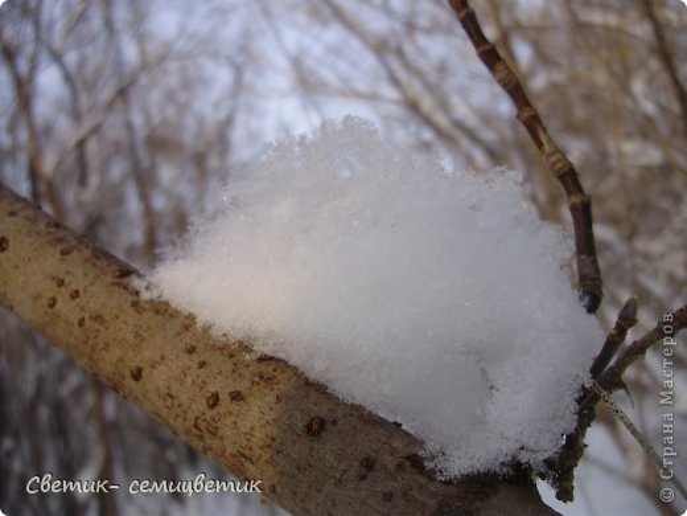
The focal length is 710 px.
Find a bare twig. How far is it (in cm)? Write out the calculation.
Position in the image: (614, 338)
Endpoints: (593, 379), (636, 299)
Size in pixels = √((636 − 593)² + (379 − 299)²) = 91 px
Real size ≈ 2.0 cm
Distance from the camera = focal length × real size / size in pixels = 710 × 2.0 / 91 = 15.6 cm
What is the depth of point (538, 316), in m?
0.168
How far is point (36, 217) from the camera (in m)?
0.214
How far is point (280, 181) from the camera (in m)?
0.202
